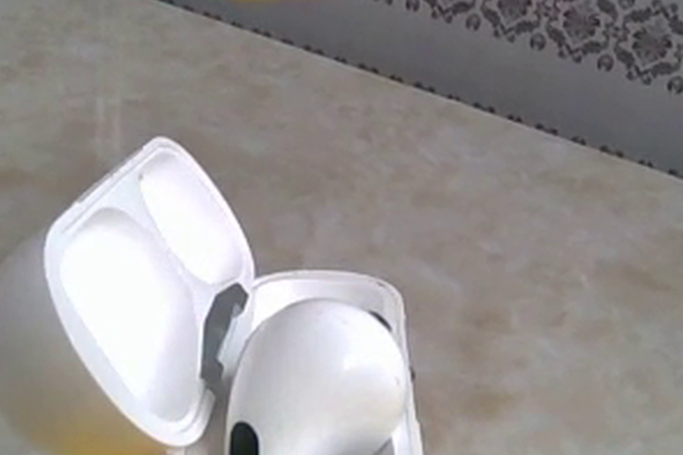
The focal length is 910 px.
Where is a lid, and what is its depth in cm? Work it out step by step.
Location: (107, 315)
Endpoints: (51, 228), (206, 414)
Apparent span = √((206 - 51)² + (414 - 228)²) = 242 px
Physical span ≈ 2.0 cm
Depth = focal length × physical span / apparent span = 910 × 2.0 / 242 = 7.5 cm
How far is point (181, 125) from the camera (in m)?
0.66
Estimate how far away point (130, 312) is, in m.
0.08
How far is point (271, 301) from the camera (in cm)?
10.6
